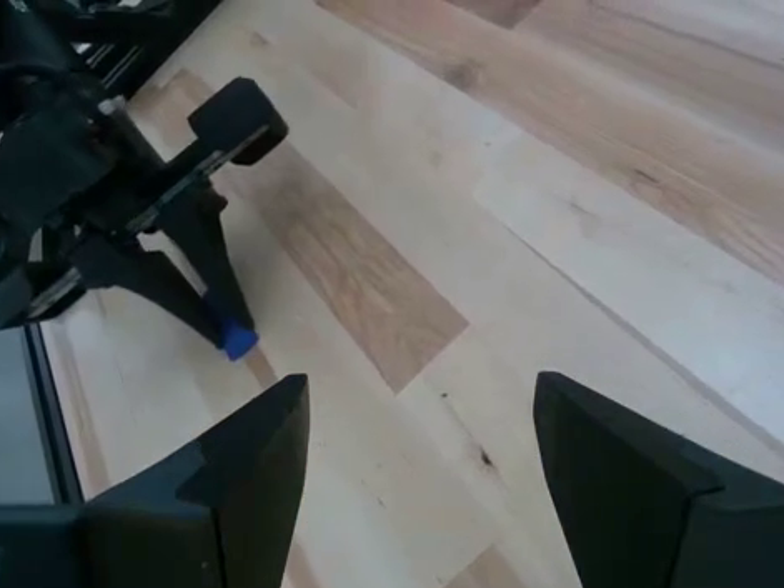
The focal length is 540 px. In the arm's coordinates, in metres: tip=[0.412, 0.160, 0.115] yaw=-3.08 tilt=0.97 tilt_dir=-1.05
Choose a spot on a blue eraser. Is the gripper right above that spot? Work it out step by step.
Blue eraser: at (238, 340)
Spot straight below the gripper: (568, 470)
Gap right in the picture ≈ -0.163 m
Gap up in the picture ≈ 0.081 m
Picture right, in the arm's axes = (cos(yaw), sin(yaw)) = (cos(-3.08), sin(-3.08)) = (-0.998, -0.062)
Picture up, in the arm's axes = (-sin(yaw), cos(yaw)) = (0.062, -0.998)
Move = gap right · picture right + gap up · picture up = -0.163 · (-0.998, -0.062) + 0.081 · (0.062, -0.998) = (0.168, -0.071) m
New position = tip + move = (0.412, 0.160) + (0.168, -0.071) = (0.580, 0.089) m
Length of the move = √(0.168² + (-0.071)²) = 0.182 m
Lined up (within 0.02 m)? 0.182 ≥ 0.02, so no
